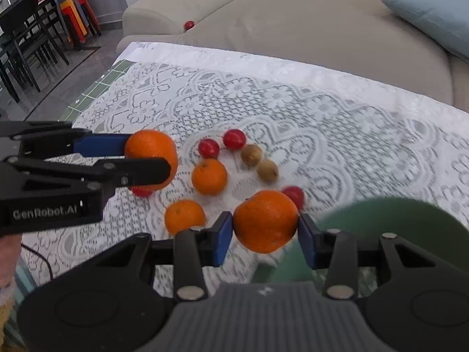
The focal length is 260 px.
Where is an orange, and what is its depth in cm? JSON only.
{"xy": [264, 220], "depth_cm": 13.7}
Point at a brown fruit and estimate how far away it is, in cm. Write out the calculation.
Location: (251, 154)
Edge pixels: (244, 162), (259, 147)
Apparent span = √((259 - 244)² + (162 - 147)²) = 21 px
Real span ≈ 2.7 cm
Depth = focal length × real span / apparent span = 260 × 2.7 / 21 = 33.4 cm
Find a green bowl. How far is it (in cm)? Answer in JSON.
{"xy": [418, 221], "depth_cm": 20.0}
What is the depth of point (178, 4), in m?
0.71
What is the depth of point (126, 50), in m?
0.63
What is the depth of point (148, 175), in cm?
14.7
